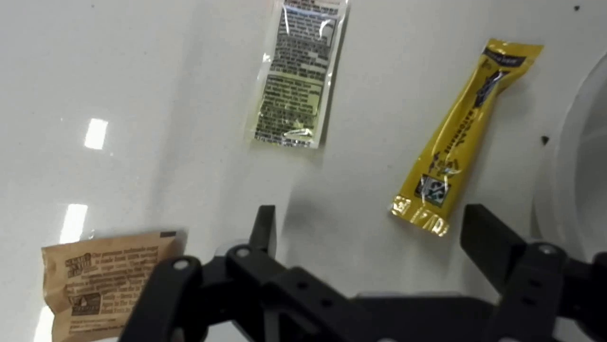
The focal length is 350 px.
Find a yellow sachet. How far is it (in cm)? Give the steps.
Position in the image: (453, 137)
Opposite edges: (415, 225), (510, 42)
Apparent span = sqrt((510 - 415)^2 + (225 - 42)^2) = 206 px
Actual span ≈ 10.4 cm
Distance from the camera = focal length * actual span / apparent span = 350 * 10.4 / 206 = 17.7 cm
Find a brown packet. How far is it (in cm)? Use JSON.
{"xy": [105, 280], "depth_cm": 15.8}
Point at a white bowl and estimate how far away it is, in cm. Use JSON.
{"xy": [585, 171], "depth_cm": 18.0}
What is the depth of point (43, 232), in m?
0.16
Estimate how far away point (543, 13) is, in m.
0.18
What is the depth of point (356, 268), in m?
0.17
